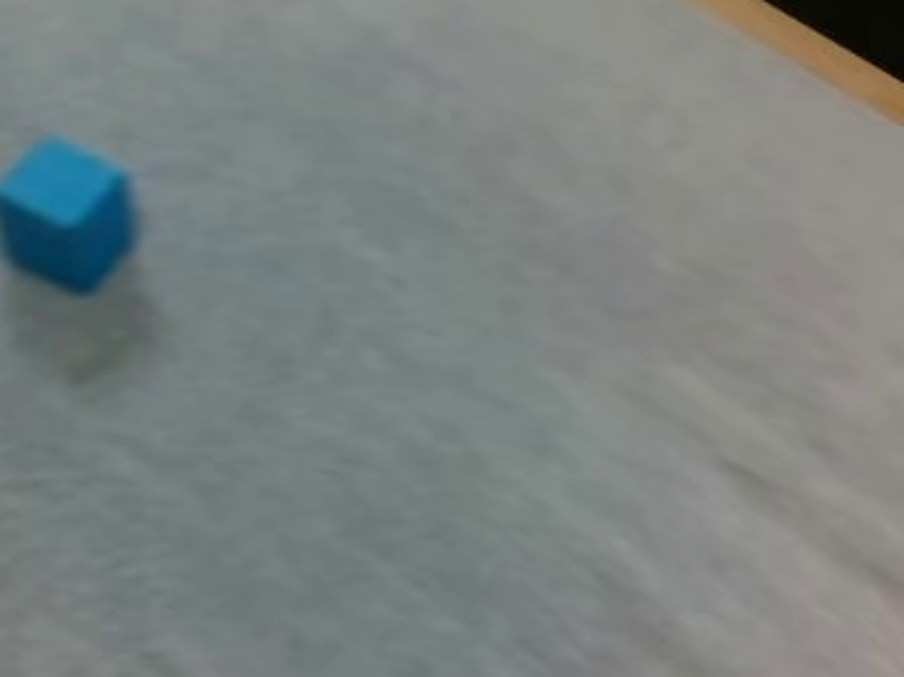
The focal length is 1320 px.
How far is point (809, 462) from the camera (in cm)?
53.3
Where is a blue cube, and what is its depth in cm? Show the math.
Position in the image: (62, 205)
Endpoints: (0, 183), (129, 247)
Apparent span = √((129 − 0)² + (247 − 183)²) = 144 px
Real span ≈ 5.8 cm
Depth = focal length × real span / apparent span = 1320 × 5.8 / 144 = 53.2 cm
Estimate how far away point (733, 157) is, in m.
0.63
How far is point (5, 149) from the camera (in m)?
0.59
